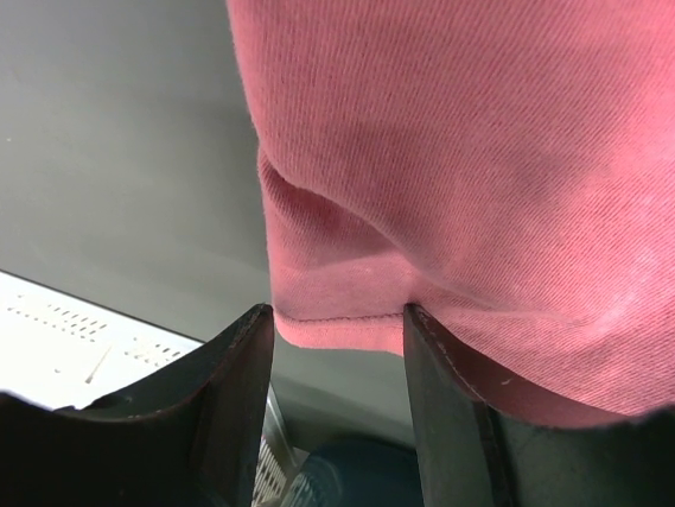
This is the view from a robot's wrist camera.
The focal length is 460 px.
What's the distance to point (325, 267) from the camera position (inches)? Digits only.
5.4

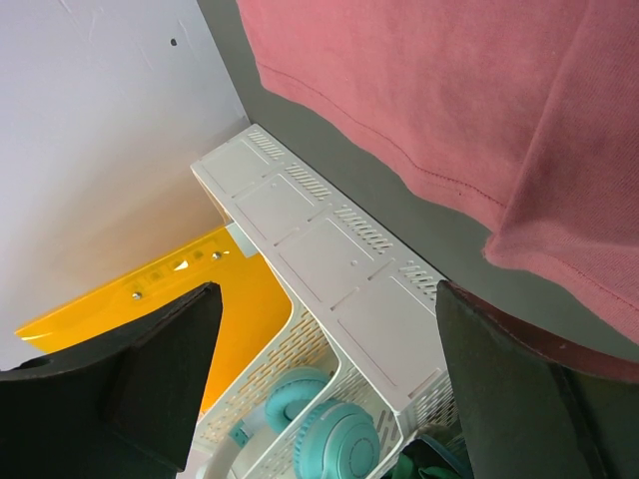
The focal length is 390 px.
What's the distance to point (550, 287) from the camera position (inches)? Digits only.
7.4

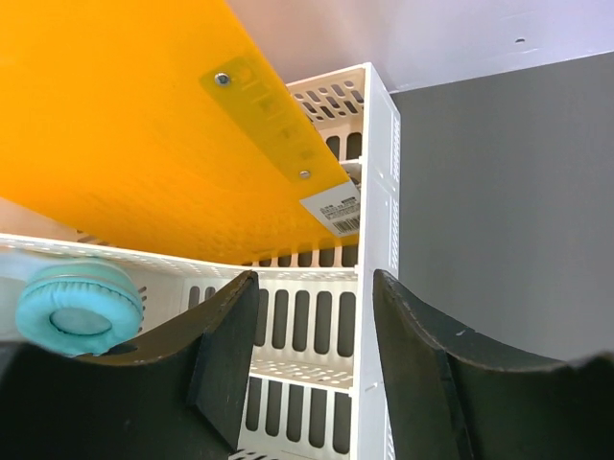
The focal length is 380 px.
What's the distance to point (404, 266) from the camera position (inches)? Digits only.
13.0

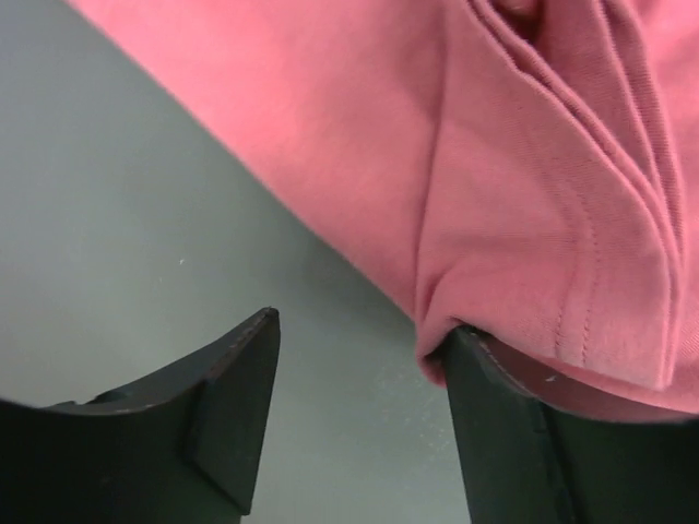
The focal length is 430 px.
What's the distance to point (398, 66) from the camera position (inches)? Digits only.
5.5

